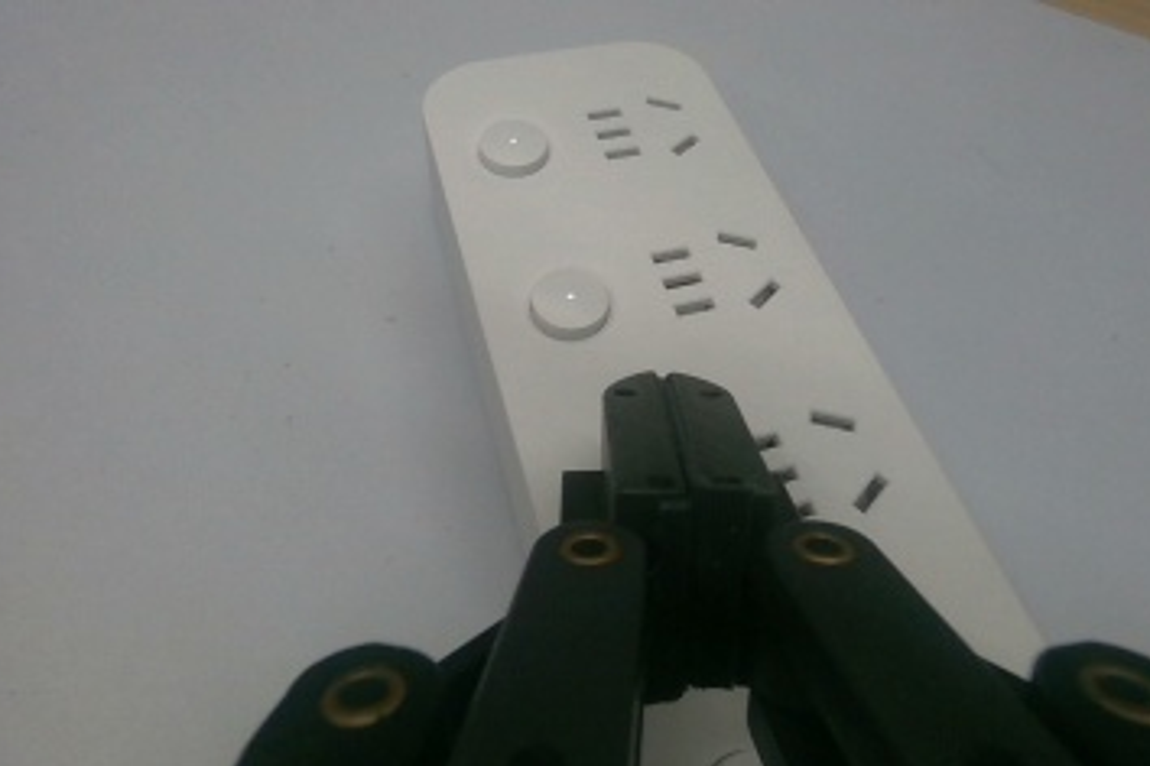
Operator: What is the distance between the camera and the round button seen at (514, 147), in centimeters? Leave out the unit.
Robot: 14.5
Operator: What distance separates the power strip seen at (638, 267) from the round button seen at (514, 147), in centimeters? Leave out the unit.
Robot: 3.8
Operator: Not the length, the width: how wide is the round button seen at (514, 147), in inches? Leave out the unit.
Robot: 0.6
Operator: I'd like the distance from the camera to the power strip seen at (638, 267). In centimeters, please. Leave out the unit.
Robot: 13.3
